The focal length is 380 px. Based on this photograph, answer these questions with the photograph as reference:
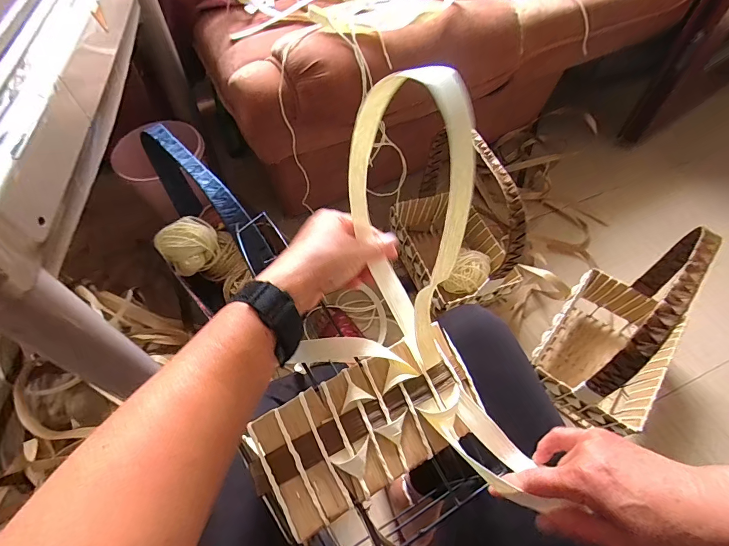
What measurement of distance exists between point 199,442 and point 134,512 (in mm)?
41

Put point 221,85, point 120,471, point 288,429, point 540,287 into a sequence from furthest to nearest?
point 540,287, point 221,85, point 288,429, point 120,471

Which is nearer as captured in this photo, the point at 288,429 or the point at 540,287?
the point at 288,429

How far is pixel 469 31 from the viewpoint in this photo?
91.3cm

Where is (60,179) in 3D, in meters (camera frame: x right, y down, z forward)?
(-0.328, -0.101, 0.413)

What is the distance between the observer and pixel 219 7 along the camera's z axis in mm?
1020

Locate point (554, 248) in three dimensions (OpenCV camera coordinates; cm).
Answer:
(61.4, -7.8, 123.7)

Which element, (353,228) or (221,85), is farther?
(221,85)

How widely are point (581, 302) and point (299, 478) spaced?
101.9 cm

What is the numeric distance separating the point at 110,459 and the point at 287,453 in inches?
6.51

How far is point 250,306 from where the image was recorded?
0.855 feet

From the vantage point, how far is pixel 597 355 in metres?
1.038

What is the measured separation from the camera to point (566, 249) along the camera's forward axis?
3.979 feet

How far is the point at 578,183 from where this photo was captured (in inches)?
52.76

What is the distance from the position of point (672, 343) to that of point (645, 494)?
2.637 feet

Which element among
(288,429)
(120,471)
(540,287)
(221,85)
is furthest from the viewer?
(540,287)

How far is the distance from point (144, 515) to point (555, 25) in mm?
1416

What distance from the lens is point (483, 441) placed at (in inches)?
13.75

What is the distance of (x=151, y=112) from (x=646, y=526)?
1502 mm

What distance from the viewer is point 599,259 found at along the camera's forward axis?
1453mm

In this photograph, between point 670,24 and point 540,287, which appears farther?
point 670,24

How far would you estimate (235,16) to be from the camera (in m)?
1.009

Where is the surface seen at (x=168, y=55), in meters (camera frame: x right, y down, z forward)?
(-0.518, -0.574, 1.008)
